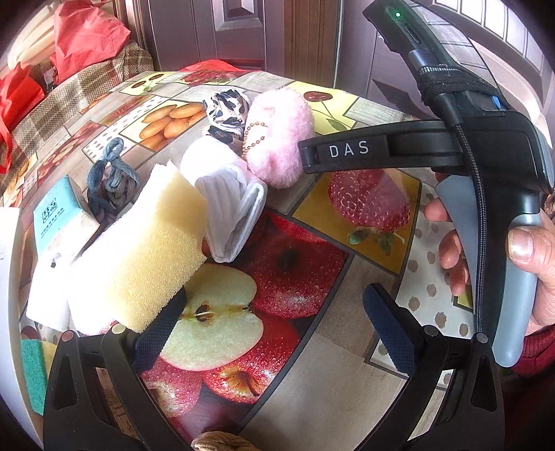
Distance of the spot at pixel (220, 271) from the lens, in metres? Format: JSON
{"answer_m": 0.119}
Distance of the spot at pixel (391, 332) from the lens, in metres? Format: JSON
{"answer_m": 0.072}
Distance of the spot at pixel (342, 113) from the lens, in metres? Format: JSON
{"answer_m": 0.216}
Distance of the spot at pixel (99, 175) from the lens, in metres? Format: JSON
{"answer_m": 0.104}
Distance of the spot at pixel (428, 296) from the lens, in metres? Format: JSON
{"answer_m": 0.105}
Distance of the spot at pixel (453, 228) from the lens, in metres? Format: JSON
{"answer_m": 0.132}
